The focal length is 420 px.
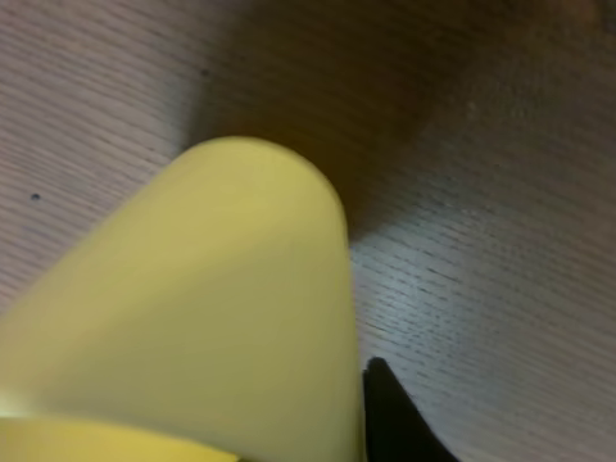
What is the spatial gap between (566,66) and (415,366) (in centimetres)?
11.4

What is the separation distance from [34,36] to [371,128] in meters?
0.097

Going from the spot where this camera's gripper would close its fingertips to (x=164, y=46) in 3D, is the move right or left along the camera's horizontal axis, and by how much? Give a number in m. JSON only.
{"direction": "left", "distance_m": 0.044}

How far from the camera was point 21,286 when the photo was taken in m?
0.183

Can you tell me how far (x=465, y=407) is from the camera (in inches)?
6.51

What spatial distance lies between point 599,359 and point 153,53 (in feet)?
0.567

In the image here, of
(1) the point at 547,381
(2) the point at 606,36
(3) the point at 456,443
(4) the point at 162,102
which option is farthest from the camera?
(3) the point at 456,443

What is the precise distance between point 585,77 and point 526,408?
127 mm

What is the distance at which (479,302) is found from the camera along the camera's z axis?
13.6 centimetres

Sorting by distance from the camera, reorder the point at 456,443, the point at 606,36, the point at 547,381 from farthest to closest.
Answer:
the point at 456,443 → the point at 547,381 → the point at 606,36

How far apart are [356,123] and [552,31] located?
51mm

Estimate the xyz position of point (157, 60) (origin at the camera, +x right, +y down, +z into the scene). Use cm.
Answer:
(-4.1, -4.6, 11.6)

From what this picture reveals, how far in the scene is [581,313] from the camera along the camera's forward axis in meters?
0.129

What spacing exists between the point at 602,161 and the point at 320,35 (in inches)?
3.14

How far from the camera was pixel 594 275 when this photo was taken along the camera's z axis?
0.121 meters

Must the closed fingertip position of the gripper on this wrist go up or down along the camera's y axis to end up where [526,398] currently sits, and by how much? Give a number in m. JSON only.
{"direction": "down", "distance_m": 0.031}

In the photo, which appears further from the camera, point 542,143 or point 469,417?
point 469,417

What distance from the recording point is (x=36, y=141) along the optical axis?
0.140 metres

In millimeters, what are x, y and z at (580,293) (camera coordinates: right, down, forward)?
(86, 20, 125)

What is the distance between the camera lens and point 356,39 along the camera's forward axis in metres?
0.102

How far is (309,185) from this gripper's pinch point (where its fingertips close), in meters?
0.052

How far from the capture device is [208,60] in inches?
4.46

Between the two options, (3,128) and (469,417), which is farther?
(469,417)

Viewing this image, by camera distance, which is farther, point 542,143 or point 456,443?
point 456,443

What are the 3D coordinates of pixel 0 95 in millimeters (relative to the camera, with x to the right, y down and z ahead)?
(-94, -42, 134)

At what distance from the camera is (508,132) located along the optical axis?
0.105 metres

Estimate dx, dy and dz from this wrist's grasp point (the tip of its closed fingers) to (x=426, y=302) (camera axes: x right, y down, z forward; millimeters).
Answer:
(35, -10, 46)
